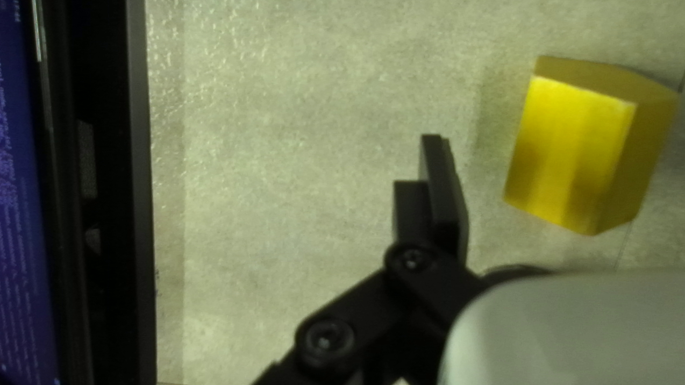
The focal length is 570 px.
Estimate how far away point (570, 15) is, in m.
0.175
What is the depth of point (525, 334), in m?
0.074
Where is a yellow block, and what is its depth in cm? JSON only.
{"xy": [597, 116], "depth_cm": 15.0}
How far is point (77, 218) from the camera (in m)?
0.186
